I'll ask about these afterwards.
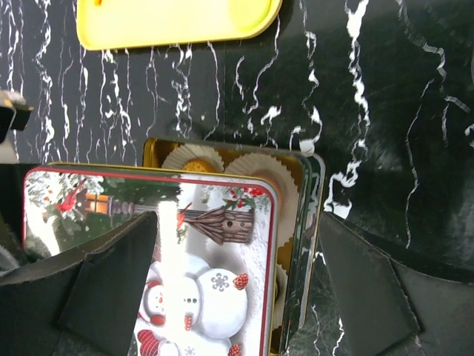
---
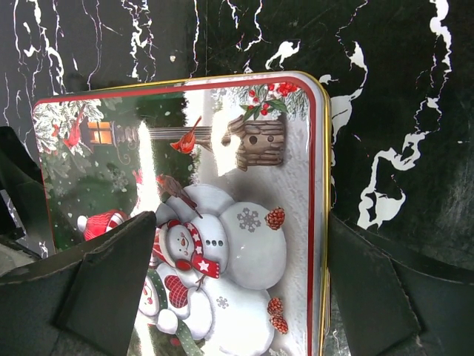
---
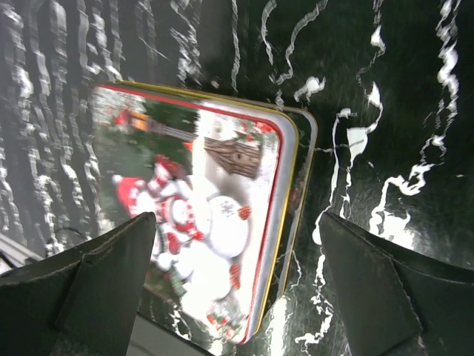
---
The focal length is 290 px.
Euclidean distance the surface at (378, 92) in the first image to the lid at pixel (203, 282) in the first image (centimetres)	19.2
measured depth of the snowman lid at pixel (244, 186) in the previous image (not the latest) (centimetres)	12.8
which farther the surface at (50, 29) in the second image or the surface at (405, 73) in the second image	surface at (50, 29) in the second image
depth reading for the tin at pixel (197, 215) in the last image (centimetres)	20.1
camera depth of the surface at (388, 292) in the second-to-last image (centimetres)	8.1
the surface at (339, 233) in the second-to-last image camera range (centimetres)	12.0
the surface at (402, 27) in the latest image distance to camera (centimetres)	16.7
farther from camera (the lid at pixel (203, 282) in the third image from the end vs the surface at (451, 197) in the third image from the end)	surface at (451, 197) in the third image from the end
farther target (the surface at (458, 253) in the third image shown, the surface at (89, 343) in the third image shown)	surface at (458, 253) in the third image shown
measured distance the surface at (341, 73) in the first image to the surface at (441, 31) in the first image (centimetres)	7.0
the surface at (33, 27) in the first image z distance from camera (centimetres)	48.3
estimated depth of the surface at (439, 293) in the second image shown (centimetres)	6.1
